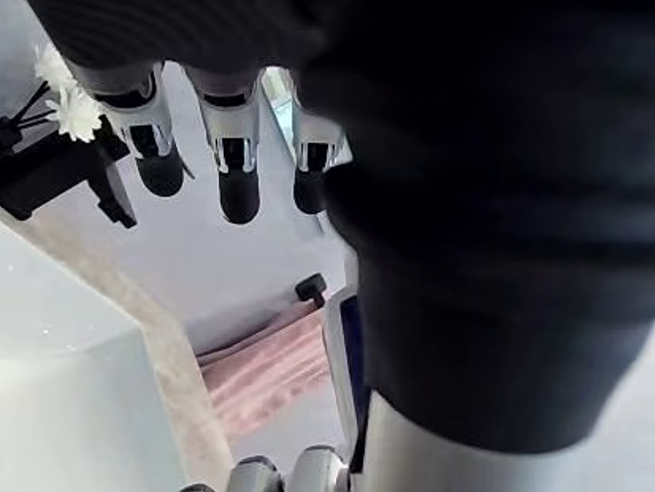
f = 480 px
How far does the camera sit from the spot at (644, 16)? 4.3 centimetres.
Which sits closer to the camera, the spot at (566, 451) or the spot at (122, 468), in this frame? The spot at (566, 451).
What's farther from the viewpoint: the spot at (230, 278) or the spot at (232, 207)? The spot at (230, 278).
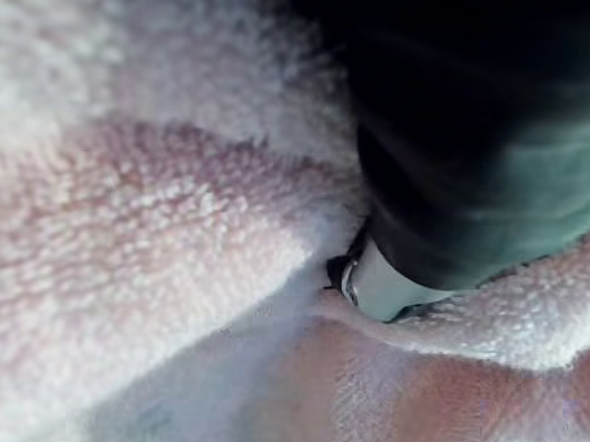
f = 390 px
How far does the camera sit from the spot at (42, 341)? 7.3 centimetres.
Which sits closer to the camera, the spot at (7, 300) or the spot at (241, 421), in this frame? The spot at (7, 300).
